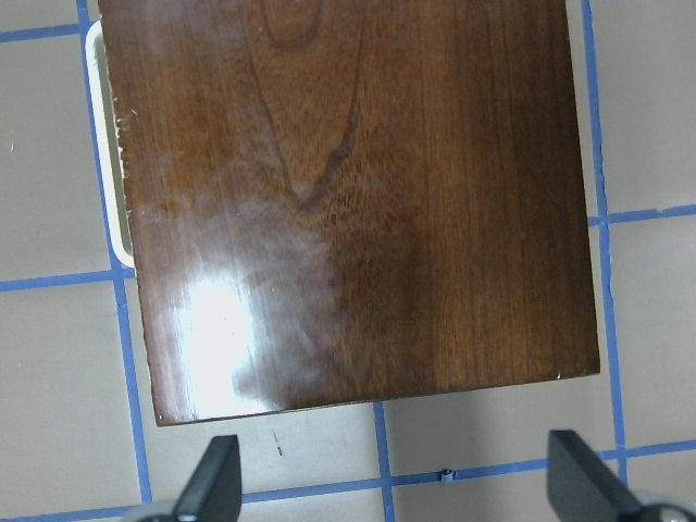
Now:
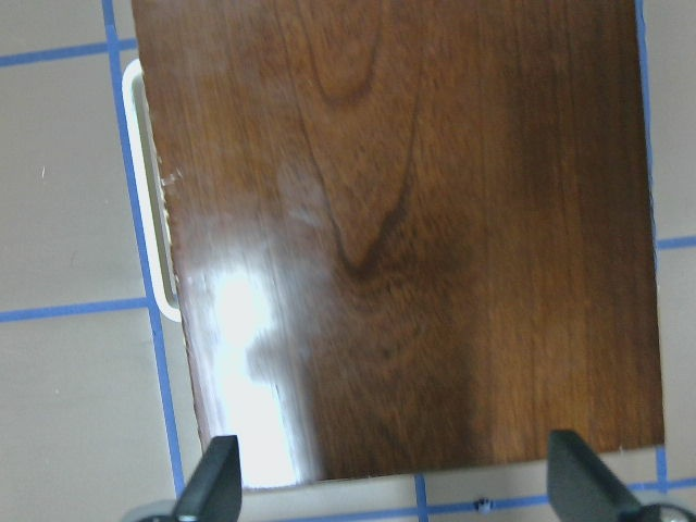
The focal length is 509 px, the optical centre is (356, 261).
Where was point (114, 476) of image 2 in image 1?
[77, 453]
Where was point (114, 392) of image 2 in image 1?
[78, 366]
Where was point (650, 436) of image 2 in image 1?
[586, 362]
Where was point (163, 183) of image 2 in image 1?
[118, 120]
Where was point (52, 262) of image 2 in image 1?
[18, 235]
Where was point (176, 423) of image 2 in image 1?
[141, 398]
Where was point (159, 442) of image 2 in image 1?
[123, 417]
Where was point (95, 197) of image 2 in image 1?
[61, 170]
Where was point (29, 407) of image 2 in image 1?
out of view
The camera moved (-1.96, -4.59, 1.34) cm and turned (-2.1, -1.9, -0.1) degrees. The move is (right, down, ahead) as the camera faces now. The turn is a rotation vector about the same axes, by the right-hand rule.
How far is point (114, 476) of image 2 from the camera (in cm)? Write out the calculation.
Match in image 1: (77, 453)
Lens distortion: small
Without the rotation = (77, 453) rotated by (2.1, 1.9, 0.1) degrees = (102, 428)
Shift in y = 428 - 476 = -48 px
Pixels from centre = 428 - 261 = 167 px
Depth = (focal length · move down - pixels from centre · move ahead) / shift = (509 · (-4.59) - 167 · 1.34) / (-48) = (-2336.31 - 223.78) / (-48) = -2560.09 / (-48) = 53.3 cm
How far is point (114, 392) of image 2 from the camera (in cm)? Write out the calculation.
Match in image 1: (78, 366)
Lens distortion: small
Without the rotation = (78, 366) rotated by (2.1, 1.9, 0.1) degrees = (101, 345)
Shift in y = 345 - 392 = -47 px
Pixels from centre = 345 - 261 = 84 px
Depth = (focal length · move down - pixels from centre · move ahead) / shift = (509 · (-4.59) - 84 · 1.34) / (-47) = (-2336.31 - 112.56) / (-47) = -2448.87 / (-47) = 52.1 cm
